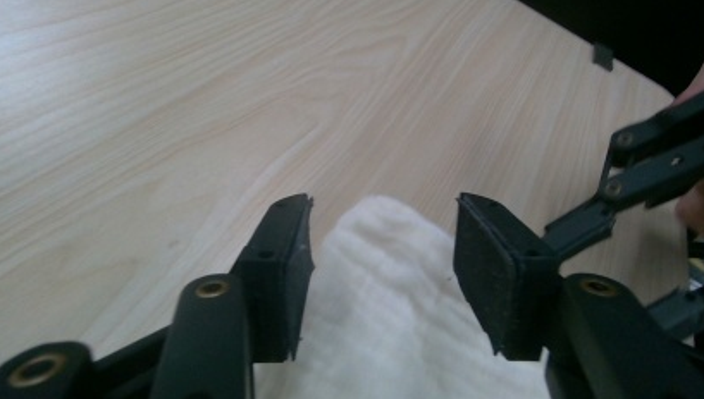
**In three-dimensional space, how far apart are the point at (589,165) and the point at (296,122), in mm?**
208 mm

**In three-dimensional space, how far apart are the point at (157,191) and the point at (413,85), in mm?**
175 mm

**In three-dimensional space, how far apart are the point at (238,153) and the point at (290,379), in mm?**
104 mm

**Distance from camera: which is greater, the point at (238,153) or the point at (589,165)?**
the point at (589,165)

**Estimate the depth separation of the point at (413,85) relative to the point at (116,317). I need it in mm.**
127 mm

